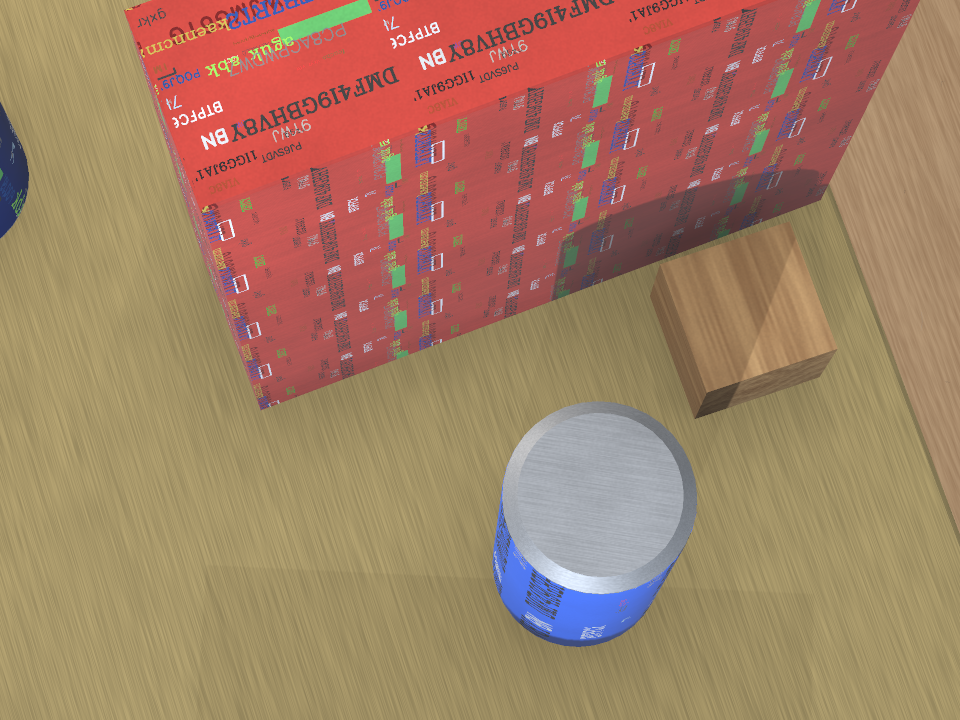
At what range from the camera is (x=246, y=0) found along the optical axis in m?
0.690

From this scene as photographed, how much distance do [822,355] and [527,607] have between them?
0.399 ft

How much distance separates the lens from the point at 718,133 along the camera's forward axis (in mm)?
796

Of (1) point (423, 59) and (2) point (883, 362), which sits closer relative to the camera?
(1) point (423, 59)

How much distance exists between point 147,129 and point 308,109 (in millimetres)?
260

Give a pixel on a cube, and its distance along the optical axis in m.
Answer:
(742, 320), 0.881 m

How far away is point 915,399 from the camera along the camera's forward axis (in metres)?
1.778

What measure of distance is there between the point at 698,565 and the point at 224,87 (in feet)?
0.947

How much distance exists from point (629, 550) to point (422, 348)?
0.545 ft

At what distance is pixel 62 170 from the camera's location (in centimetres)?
93.1

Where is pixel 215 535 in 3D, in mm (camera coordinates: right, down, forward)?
(-84, 55, 907)

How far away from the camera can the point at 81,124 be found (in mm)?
935

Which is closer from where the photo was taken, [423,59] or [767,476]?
[423,59]

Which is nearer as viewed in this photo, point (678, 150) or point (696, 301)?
point (678, 150)

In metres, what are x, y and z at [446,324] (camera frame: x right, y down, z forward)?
(-0.010, -0.011, 0.898)

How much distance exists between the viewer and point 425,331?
89.6 centimetres

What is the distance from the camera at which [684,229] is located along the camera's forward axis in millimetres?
897

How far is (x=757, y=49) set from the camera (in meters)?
0.728
